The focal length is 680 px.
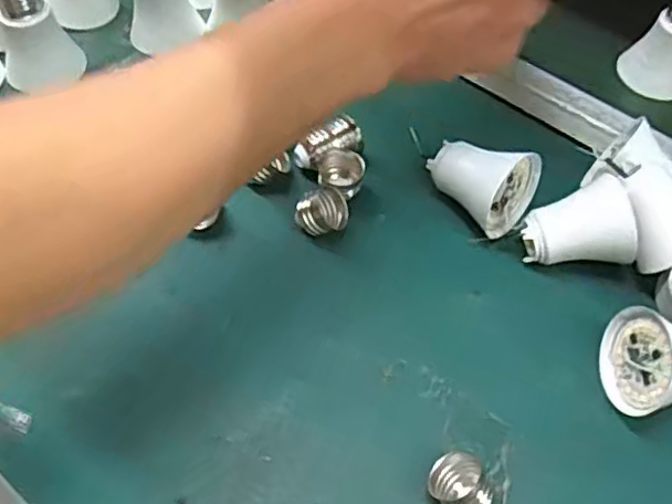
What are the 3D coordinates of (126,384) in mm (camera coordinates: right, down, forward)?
(-107, 67, 344)

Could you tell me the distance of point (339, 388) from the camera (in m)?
0.354

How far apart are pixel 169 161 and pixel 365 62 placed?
0.342 feet

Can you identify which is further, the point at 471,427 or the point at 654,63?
the point at 654,63

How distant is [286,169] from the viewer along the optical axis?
416 millimetres

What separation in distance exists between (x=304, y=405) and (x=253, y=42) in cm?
18.0

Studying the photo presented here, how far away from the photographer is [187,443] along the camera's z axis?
1.086ft

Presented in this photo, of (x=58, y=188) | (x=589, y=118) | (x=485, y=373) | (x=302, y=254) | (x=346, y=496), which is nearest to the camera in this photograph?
(x=58, y=188)

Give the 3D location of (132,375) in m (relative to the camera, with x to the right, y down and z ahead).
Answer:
(-0.104, 0.063, 0.346)

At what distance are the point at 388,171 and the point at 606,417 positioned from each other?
187 mm

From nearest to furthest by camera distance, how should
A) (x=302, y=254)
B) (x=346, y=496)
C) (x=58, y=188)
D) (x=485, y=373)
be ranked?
(x=58, y=188)
(x=346, y=496)
(x=485, y=373)
(x=302, y=254)

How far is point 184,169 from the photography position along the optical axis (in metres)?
0.257

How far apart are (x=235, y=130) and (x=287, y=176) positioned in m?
0.151

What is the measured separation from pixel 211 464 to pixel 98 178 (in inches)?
6.26

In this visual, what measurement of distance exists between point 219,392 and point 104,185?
0.477 ft

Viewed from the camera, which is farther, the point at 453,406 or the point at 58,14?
the point at 58,14

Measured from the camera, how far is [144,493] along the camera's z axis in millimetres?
318

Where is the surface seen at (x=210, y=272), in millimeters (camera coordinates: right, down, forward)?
(-70, 11, 378)

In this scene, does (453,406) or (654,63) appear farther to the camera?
(654,63)

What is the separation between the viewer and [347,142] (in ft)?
1.364

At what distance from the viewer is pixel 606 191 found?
37.1 cm

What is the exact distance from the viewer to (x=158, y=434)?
0.332 metres

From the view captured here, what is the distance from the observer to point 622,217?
14.26 inches
